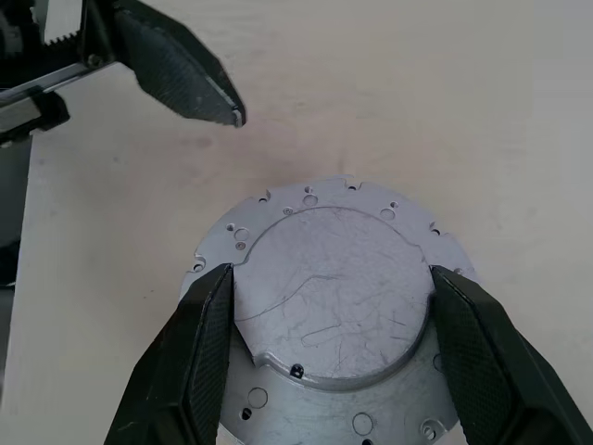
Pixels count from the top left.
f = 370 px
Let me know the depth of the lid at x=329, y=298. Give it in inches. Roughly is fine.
I'd say 4 inches.

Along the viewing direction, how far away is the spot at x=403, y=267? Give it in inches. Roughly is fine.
Somewhere near 4 inches.

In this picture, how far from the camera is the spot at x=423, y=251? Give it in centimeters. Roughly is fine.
11 centimeters from the camera.

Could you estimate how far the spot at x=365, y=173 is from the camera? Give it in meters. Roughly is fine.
The spot at x=365, y=173 sits about 0.18 meters away.

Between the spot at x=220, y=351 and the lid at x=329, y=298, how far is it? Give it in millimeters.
Roughly 30 millimeters.

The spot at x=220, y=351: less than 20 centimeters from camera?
yes

